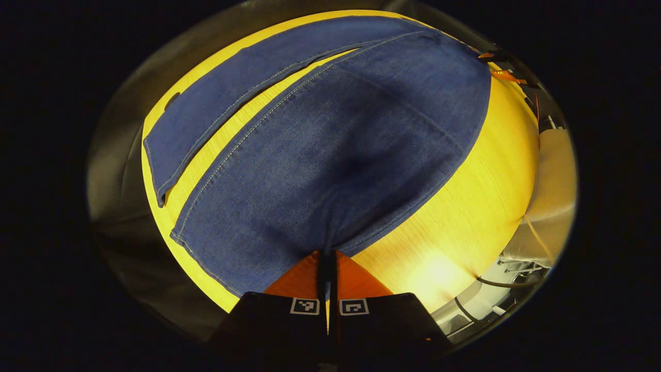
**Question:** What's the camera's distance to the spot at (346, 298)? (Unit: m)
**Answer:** 0.071 metres.

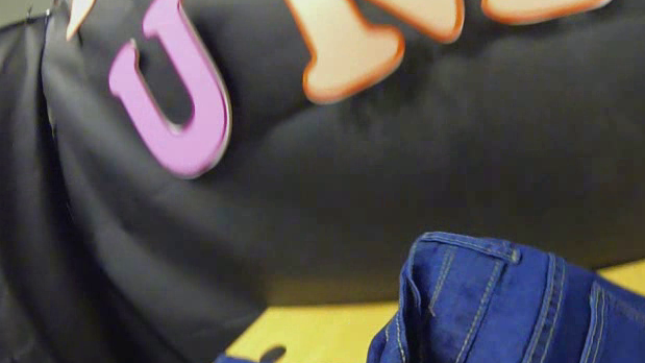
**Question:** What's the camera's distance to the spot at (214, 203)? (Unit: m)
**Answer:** 0.415 metres.

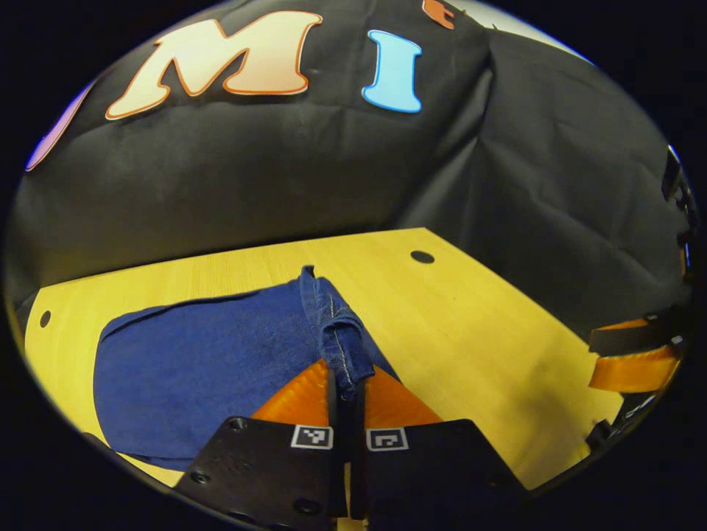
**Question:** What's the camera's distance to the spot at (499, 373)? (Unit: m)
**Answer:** 0.229 metres.

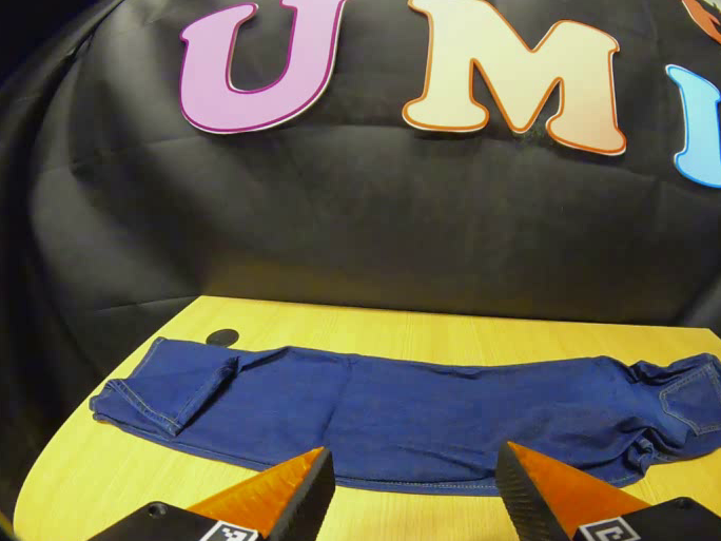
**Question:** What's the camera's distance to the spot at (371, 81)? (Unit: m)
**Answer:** 0.397 metres.

